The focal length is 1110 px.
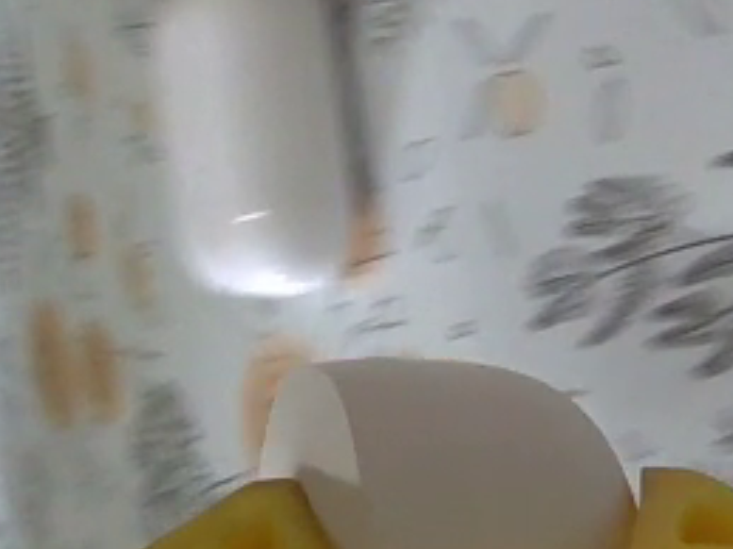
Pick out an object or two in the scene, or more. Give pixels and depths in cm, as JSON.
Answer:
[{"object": "held case", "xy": [462, 541], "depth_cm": 8.0}]

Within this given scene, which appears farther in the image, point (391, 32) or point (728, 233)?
point (391, 32)

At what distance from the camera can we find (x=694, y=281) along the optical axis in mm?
131

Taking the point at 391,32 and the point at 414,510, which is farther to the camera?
the point at 391,32

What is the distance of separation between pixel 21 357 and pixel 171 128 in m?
0.196

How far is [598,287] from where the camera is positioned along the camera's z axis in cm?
14.5

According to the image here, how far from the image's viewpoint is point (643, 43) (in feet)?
0.430

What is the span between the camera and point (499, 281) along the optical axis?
0.162m

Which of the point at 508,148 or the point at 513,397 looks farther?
the point at 508,148

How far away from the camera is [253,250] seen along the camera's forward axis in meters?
0.183

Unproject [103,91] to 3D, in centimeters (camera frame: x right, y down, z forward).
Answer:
(-6.6, -4.6, 28.1)

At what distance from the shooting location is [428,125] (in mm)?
170

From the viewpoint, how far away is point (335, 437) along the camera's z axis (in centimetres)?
8.6

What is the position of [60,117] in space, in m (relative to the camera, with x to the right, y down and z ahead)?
(-0.084, -0.044, 0.310)

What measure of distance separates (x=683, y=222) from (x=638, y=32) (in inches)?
0.94

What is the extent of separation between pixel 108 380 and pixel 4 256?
0.302 feet

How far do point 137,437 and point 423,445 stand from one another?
0.726ft

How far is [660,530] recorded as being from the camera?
8.3 cm
